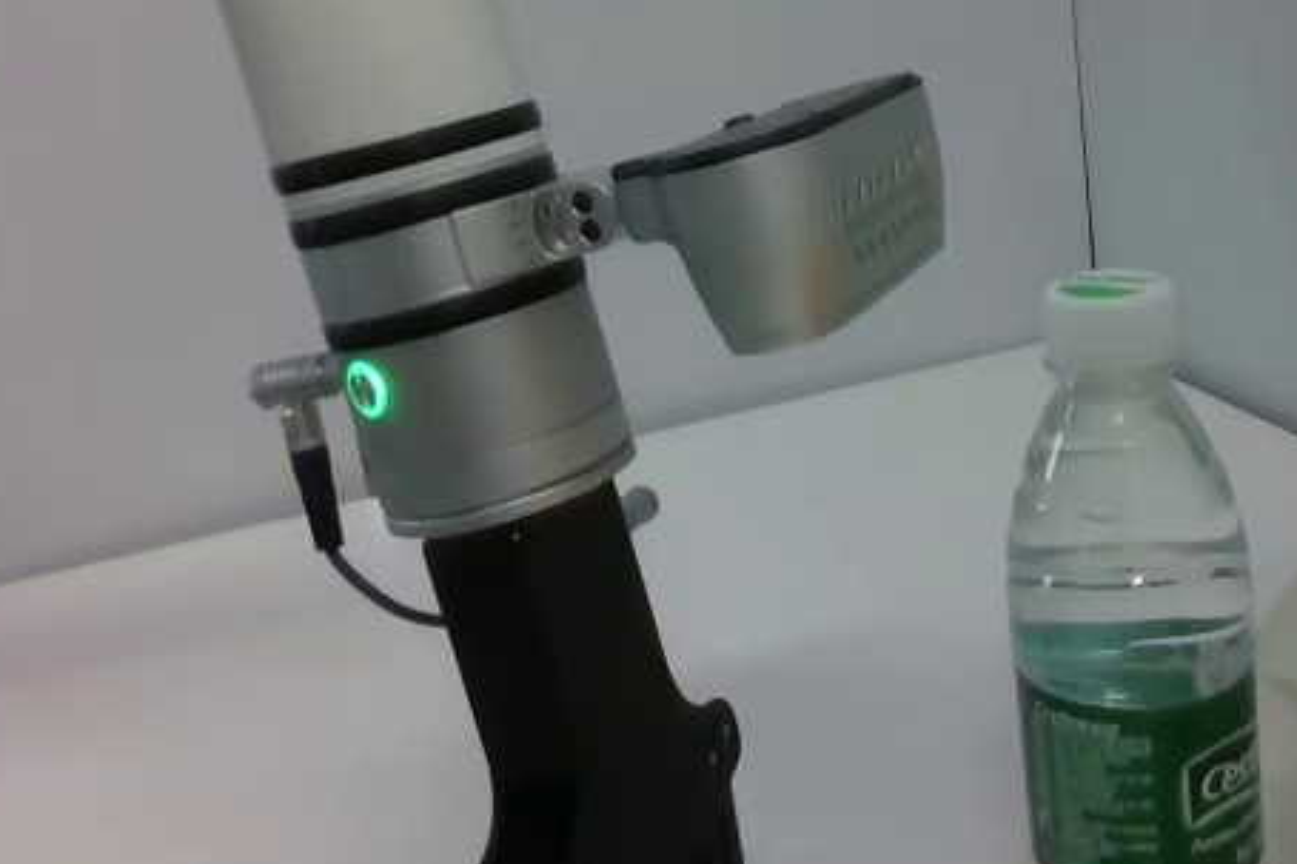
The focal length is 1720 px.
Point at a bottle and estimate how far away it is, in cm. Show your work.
Location: (1133, 640)
Opposite edges: (1013, 618), (1252, 608)
Apparent size = √((1252 - 1013)² + (618 - 608)²) = 239 px
Real size ≈ 5.7 cm
Depth = focal length × real size / apparent size = 1720 × 5.7 / 239 = 41.0 cm
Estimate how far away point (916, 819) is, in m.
0.52
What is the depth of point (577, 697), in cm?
35.8
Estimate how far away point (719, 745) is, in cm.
40.7
